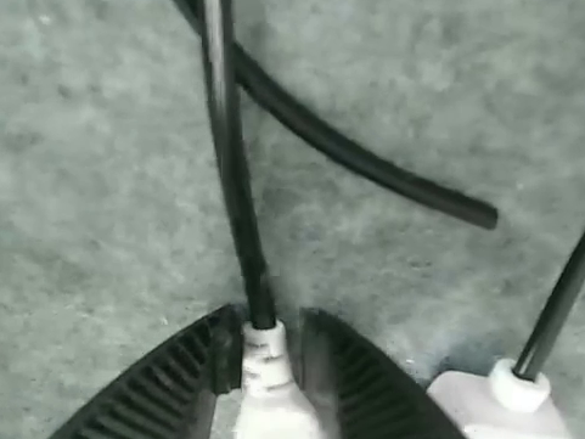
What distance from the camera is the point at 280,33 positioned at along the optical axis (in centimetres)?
9.2

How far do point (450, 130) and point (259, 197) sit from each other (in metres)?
0.037

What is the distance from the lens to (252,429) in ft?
0.395

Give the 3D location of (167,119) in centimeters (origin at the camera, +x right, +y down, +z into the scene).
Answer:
(-2.2, -1.8, 9.8)

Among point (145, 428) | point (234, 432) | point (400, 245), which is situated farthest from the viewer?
point (234, 432)

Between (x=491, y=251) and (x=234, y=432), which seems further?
(x=234, y=432)

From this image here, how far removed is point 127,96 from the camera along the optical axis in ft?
0.314

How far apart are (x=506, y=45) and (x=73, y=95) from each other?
0.074 meters

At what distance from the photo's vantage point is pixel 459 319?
0.118 metres

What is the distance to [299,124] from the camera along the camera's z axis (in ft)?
0.312

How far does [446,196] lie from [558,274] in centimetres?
3.2

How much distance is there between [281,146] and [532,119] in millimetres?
45

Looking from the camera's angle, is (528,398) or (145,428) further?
(528,398)

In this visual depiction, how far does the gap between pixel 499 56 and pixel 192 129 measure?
5.4 cm

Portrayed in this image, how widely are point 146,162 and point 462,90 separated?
0.058 m

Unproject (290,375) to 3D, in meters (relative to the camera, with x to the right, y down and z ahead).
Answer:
(-0.001, 0.034, 0.118)

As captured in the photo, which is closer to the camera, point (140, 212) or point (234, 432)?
point (140, 212)

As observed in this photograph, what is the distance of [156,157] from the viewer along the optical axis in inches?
3.98

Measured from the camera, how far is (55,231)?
0.108 m

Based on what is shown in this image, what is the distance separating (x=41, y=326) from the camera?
0.388ft

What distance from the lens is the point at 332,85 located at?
95mm

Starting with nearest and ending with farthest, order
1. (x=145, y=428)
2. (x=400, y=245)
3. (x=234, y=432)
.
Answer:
(x=145, y=428) < (x=400, y=245) < (x=234, y=432)

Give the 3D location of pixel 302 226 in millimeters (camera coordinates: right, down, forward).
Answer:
(2, 1, 108)
